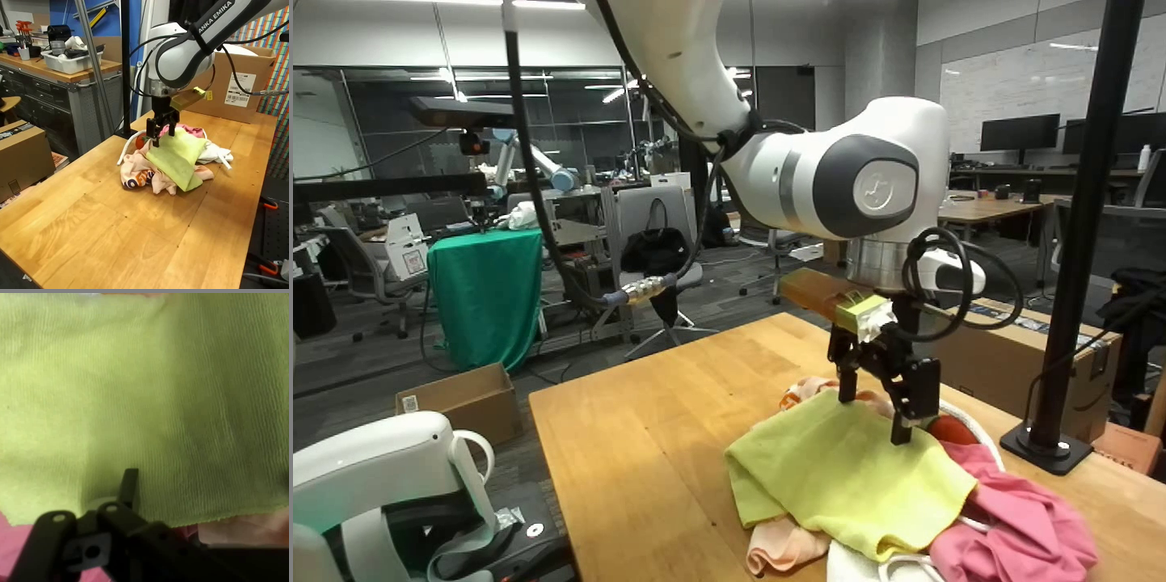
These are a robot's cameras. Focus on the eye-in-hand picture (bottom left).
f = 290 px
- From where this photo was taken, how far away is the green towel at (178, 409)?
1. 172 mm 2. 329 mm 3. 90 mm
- 1. 172 mm
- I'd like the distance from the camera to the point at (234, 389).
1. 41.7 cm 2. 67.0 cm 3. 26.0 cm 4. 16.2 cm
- 4. 16.2 cm
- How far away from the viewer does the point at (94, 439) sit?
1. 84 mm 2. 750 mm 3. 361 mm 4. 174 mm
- 4. 174 mm
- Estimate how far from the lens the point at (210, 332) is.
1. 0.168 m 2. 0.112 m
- 1. 0.168 m
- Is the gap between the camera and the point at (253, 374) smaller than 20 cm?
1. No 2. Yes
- 2. Yes
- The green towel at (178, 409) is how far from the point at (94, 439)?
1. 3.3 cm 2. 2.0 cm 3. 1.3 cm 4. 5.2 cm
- 4. 5.2 cm
